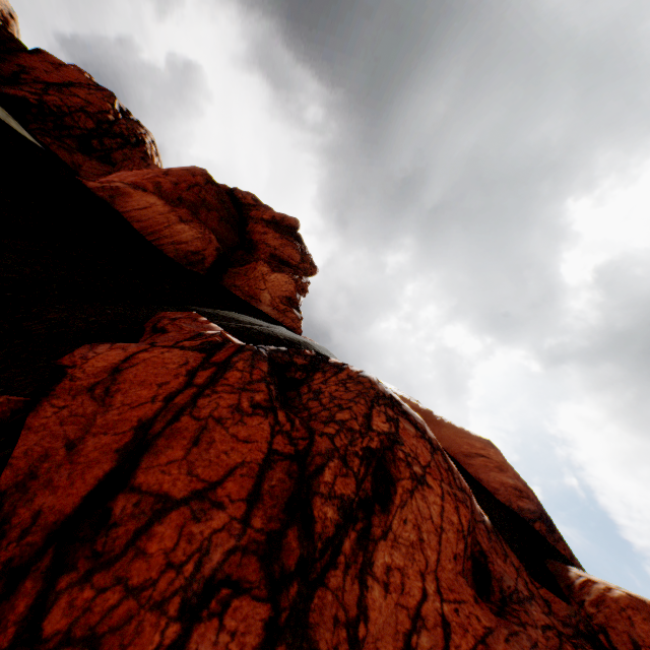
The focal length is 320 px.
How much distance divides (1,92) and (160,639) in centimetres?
3536

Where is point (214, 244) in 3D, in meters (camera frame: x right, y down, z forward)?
(-5.61, -4.11, 16.53)

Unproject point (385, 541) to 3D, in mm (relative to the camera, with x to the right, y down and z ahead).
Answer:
(631, 2265, 3395)

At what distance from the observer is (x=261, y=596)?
2637mm

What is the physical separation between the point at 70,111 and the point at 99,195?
61.7 feet

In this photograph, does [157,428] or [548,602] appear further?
[548,602]

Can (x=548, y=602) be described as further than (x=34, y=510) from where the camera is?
Yes

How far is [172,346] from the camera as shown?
4.89m

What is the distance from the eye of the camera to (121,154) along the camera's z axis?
97.9 ft

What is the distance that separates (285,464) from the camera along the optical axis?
3385mm

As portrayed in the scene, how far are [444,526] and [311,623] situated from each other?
188 centimetres

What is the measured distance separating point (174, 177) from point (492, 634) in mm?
20258

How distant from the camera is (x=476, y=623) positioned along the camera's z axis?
3410 mm

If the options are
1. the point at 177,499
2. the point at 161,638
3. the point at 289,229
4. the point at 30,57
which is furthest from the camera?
the point at 30,57

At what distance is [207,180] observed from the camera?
1777cm

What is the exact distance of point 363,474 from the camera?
3.60 m

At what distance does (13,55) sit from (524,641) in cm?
4407

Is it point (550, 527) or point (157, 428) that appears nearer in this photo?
point (157, 428)

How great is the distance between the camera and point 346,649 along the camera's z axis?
8.85ft

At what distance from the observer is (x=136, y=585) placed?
2438 millimetres

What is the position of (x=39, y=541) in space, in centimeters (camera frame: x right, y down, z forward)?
(-247, 187, 281)

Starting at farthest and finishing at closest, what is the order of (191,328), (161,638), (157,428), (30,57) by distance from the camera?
(30,57), (191,328), (157,428), (161,638)

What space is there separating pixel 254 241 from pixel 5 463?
661 inches
